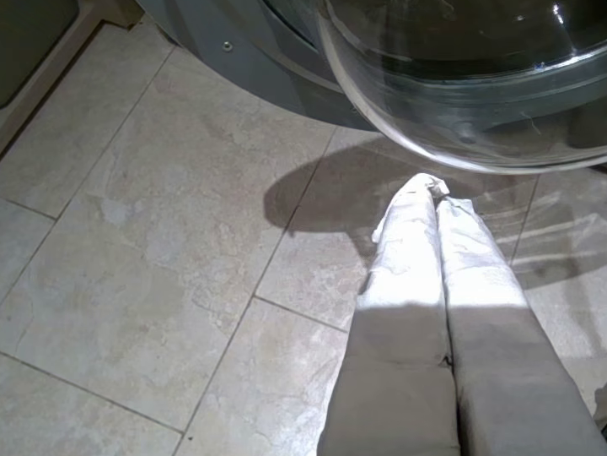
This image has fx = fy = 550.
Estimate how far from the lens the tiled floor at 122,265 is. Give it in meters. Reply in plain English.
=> From the viewpoint of this photo, the tiled floor at 122,265 is 0.864 meters away.
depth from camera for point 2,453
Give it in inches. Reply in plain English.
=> Along the camera's viewing axis, point 2,453 is 30.6 inches out.
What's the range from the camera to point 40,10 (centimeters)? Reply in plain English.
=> The distance from the camera to point 40,10 is 94.3 centimeters.
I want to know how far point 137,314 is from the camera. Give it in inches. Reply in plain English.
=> Point 137,314 sits 32.7 inches from the camera.
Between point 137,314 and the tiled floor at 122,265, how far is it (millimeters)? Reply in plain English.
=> Straight-line distance, the tiled floor at 122,265 to point 137,314: 83 millimeters.
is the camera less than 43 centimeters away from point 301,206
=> no
